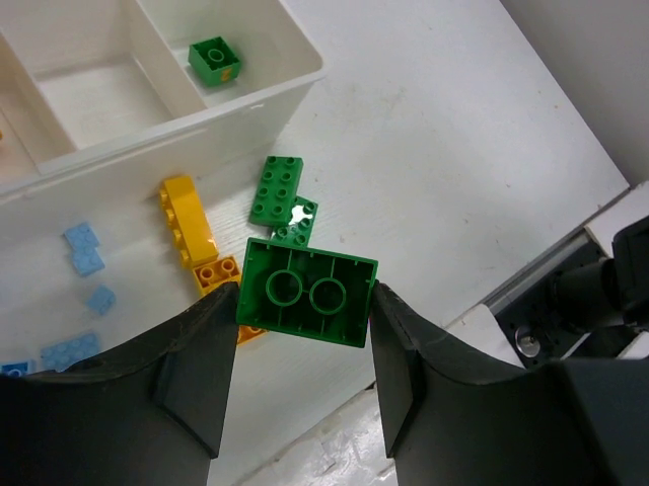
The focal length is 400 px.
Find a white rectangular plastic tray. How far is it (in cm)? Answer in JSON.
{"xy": [97, 80], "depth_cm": 31.5}
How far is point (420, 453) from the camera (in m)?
0.08
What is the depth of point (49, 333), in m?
0.25
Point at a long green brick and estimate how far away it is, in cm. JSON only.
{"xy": [307, 293], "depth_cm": 14.6}
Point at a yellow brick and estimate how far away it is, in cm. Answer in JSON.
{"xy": [195, 242], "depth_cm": 27.5}
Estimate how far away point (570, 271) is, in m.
0.41
